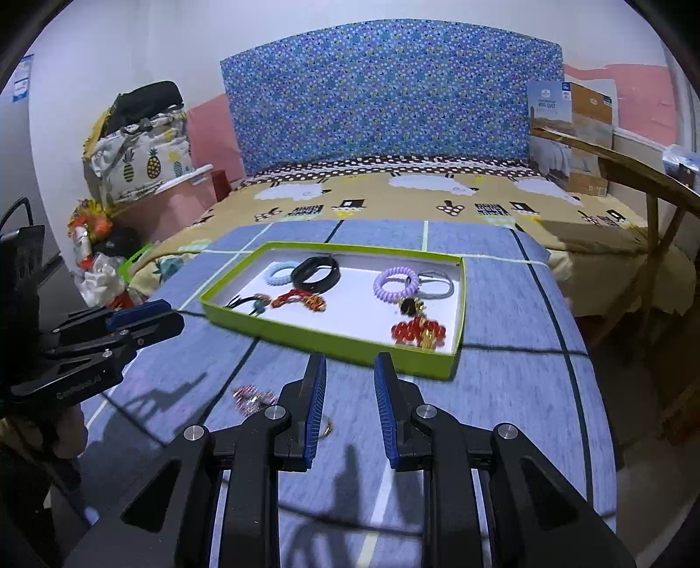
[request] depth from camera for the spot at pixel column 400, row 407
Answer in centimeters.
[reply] 8.1
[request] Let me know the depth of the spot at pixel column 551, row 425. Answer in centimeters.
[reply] 14.4
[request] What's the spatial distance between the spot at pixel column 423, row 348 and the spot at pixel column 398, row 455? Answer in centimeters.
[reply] 15.3
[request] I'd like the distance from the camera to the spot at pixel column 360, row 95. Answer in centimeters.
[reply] 111.6
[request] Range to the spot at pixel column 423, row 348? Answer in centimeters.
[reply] 20.9
